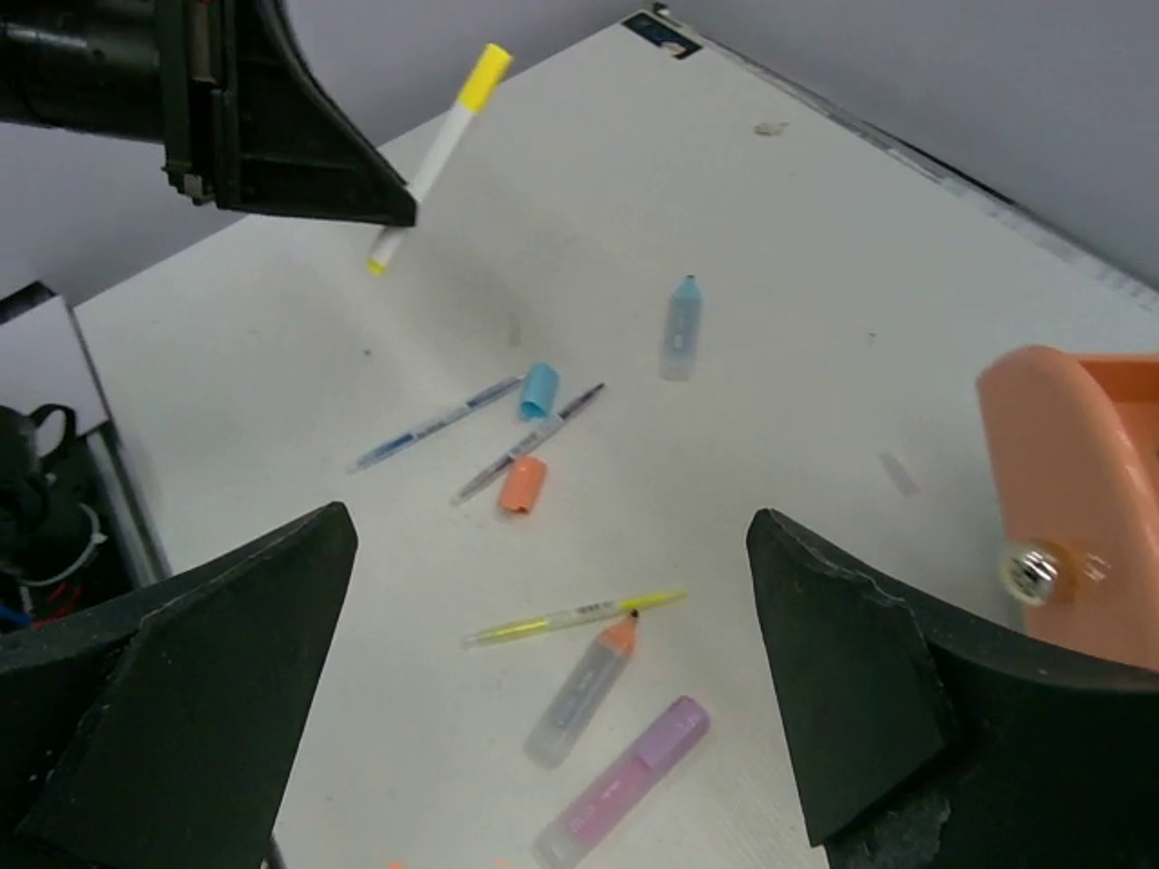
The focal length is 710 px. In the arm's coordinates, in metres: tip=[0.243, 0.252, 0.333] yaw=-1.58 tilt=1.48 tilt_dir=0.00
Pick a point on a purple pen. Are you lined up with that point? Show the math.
Purple pen: at (622, 786)
Spot straight below the gripper: (631, 773)
Error right in the image ≈ -0.006 m
Error up in the image ≈ -0.006 m
Image right, in the arm's axes = (cos(yaw), sin(yaw)) = (cos(-1.58), sin(-1.58)) = (-0.009, -1.000)
Image up, in the arm's axes = (-sin(yaw), cos(yaw)) = (1.000, -0.009)
Move = error right × image right + error up × image up = -0.006 × (-0.009, -1.000) + (-0.006) × (1.000, -0.009) = (-0.006, 0.006) m
New position = tip + move = (0.243, 0.252) + (-0.006, 0.006) = (0.237, 0.258) m
Length of the move = √((-0.006)² + 0.006²) = 0.008 m
Lined up (within 0.02 m)? 0.008 < 0.02, so yes
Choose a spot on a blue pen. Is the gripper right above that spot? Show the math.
Blue pen: at (493, 393)
Spot straight below the gripper: (631, 773)
Error right in the image ≈ -0.099 m
Error up in the image ≈ 0.277 m
Image right, in the arm's axes = (cos(yaw), sin(yaw)) = (cos(-1.58), sin(-1.58)) = (-0.009, -1.000)
Image up, in the arm's axes = (-sin(yaw), cos(yaw)) = (1.000, -0.009)
Move = error right × image right + error up × image up = -0.099 × (-0.009, -1.000) + 0.277 × (1.000, -0.009) = (0.278, 0.097) m
New position = tip + move = (0.243, 0.252) + (0.278, 0.097) = (0.521, 0.349) m
Length of the move = √(0.278² + 0.097²) = 0.294 m
Lined up (within 0.02 m)? 0.294 ≥ 0.02, so no
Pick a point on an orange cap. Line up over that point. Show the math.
Orange cap: at (526, 478)
Spot straight below the gripper: (631, 773)
Error right in the image ≈ -0.067 m
Error up in the image ≈ 0.191 m
Image right, in the arm's axes = (cos(yaw), sin(yaw)) = (cos(-1.58), sin(-1.58)) = (-0.009, -1.000)
Image up, in the arm's axes = (-sin(yaw), cos(yaw)) = (1.000, -0.009)
Move = error right × image right + error up × image up = -0.067 × (-0.009, -1.000) + 0.191 × (1.000, -0.009) = (0.192, 0.065) m
New position = tip + move = (0.243, 0.252) + (0.192, 0.065) = (0.435, 0.317) m
Length of the move = √(0.192² + 0.065²) = 0.203 m
Lined up before the move (within 0.02 m)? 0.203 ≥ 0.02, so no
